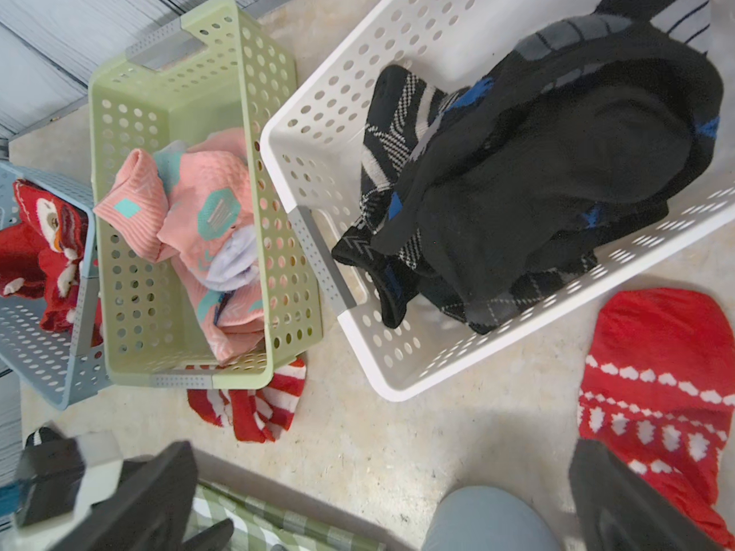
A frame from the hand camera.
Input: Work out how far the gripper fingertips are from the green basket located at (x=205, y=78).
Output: 0.419 metres
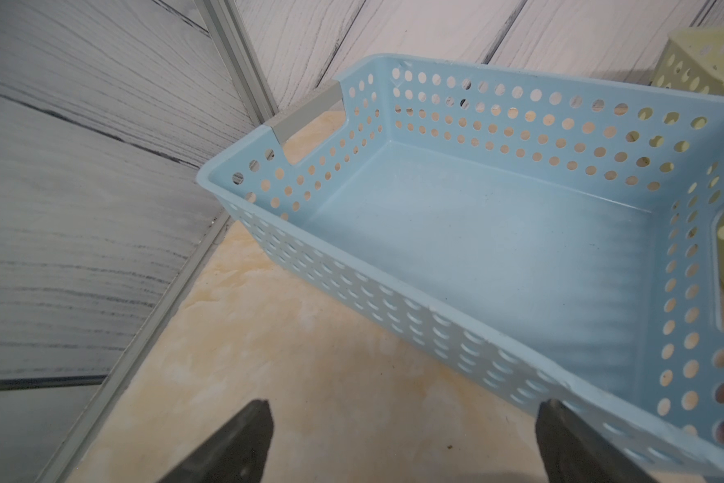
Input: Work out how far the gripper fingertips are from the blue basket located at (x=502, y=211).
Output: 0.193 metres
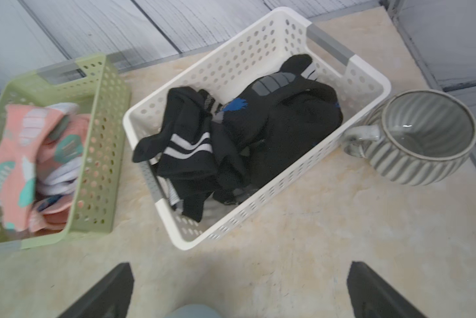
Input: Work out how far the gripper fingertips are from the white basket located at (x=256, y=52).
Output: 0.346 metres
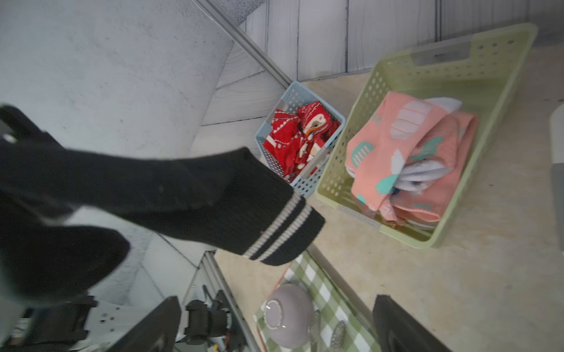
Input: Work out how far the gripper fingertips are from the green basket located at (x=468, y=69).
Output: 0.445 metres
